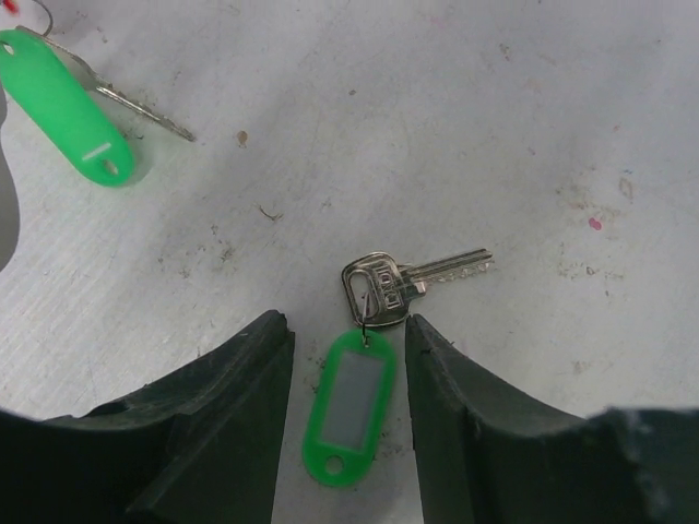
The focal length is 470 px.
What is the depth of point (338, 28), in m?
0.175
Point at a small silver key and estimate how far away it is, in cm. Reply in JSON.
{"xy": [397, 281], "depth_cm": 16.0}
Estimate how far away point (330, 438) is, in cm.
14.7
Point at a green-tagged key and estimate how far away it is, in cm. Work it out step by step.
Location: (44, 87)
Opposite edges: (39, 125), (82, 88)
Span in pixels = √((82 - 39)² + (125 - 88)²) = 57 px
Physical span ≈ 1.7 cm
Depth = focal length × physical span / span in pixels = 470 × 1.7 / 57 = 14.0 cm
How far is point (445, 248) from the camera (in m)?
0.165
